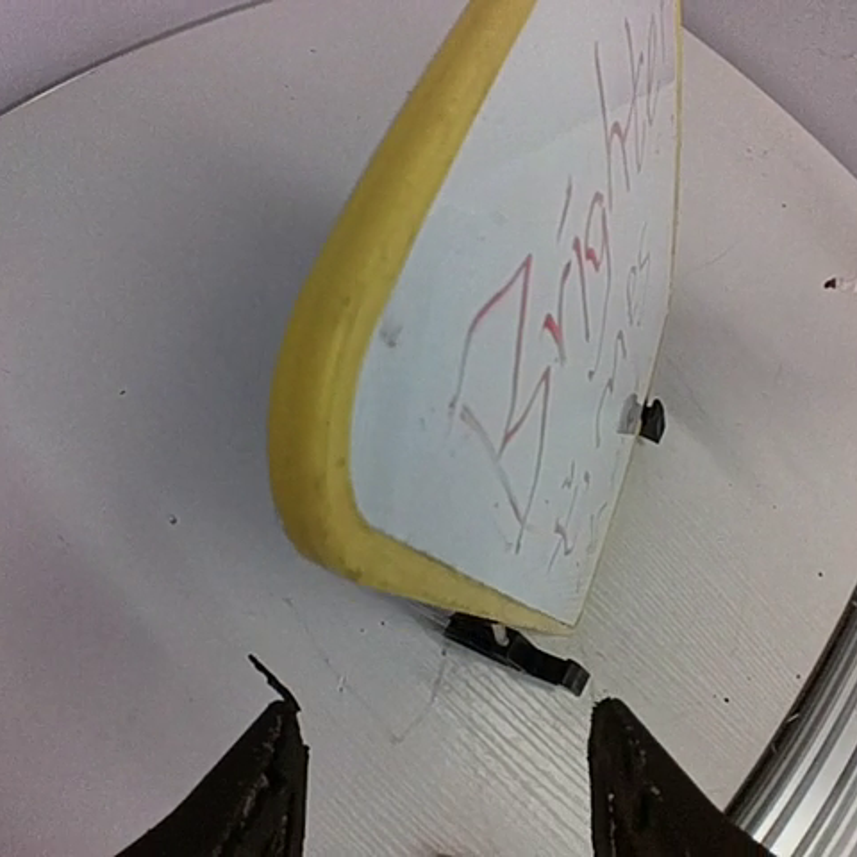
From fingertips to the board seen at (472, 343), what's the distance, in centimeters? 6.6 cm
